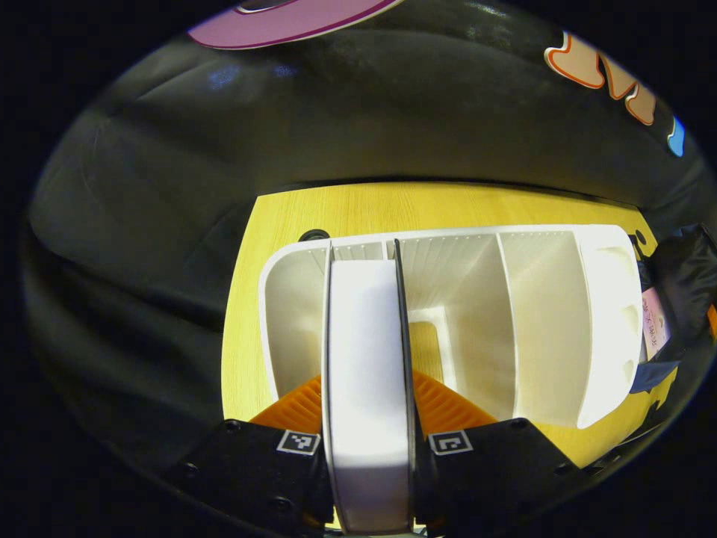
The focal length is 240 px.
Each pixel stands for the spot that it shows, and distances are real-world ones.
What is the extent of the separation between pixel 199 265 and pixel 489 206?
0.618 metres

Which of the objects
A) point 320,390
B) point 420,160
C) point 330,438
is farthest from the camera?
point 420,160

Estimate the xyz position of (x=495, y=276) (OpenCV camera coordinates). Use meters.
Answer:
(0.105, 0.006, 0.163)

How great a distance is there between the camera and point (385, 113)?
0.810ft

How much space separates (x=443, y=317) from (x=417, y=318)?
0.035 metres

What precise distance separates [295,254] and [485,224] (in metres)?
0.344

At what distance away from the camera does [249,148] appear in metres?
0.296

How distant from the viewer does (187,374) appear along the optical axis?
42.1 centimetres

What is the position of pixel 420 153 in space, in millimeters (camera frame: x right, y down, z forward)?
(93, -202, 319)

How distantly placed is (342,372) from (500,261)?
13.7 centimetres

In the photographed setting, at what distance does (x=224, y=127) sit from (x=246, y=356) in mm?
374

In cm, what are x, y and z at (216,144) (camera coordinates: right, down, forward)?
(-22.2, -21.8, 27.4)

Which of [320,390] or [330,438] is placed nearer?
[330,438]

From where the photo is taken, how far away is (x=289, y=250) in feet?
0.513

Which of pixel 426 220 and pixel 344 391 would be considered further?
pixel 426 220

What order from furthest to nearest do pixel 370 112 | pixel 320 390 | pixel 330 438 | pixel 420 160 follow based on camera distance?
1. pixel 420 160
2. pixel 370 112
3. pixel 320 390
4. pixel 330 438

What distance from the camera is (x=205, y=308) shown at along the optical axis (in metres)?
0.483

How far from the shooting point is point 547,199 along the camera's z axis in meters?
0.381

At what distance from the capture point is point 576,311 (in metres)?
0.155

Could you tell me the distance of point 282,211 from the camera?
0.404 metres

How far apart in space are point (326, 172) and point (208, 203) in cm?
24.8

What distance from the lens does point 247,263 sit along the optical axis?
1.194 feet

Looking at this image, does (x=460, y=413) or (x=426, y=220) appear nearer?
(x=460, y=413)
